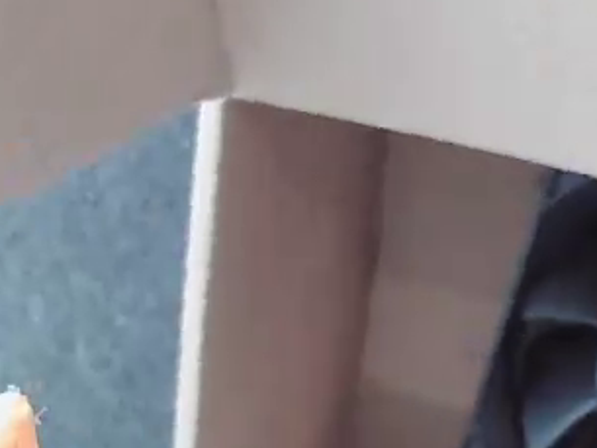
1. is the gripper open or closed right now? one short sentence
Can't tell, only a small orange tip shows at the lower left edge.
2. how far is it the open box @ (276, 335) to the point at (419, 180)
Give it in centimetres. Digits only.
6.4
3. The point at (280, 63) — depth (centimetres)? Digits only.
19.2
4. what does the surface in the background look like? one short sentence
It's a mottled blue-grey surface that looks like carpet.
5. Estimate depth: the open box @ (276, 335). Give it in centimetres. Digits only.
25.2
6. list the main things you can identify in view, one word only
box
